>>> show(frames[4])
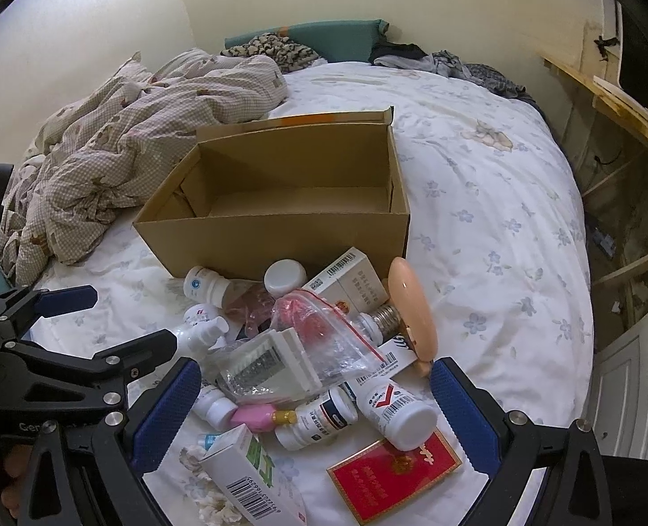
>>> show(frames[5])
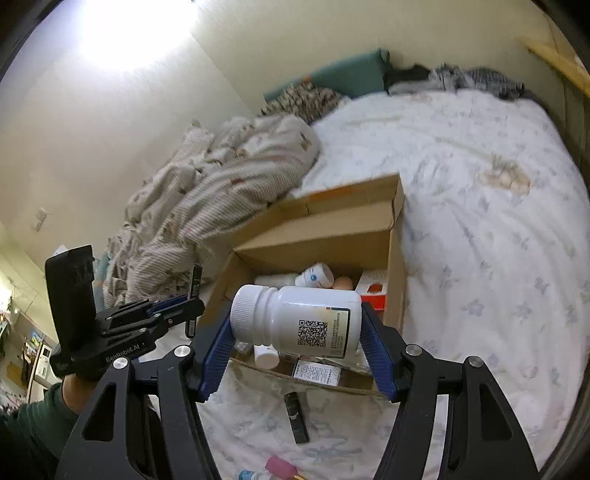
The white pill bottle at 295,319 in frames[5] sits 10 centimetres from the camera.
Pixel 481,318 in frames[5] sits 20 centimetres from the camera.
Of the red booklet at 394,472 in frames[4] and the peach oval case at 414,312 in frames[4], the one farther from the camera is the peach oval case.
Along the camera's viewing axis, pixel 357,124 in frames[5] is 72 centimetres out.
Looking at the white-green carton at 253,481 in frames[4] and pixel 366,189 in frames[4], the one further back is pixel 366,189 in frames[4].
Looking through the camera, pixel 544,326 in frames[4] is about 22 centimetres away.
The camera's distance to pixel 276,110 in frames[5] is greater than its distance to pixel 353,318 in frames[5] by 96 centimetres.
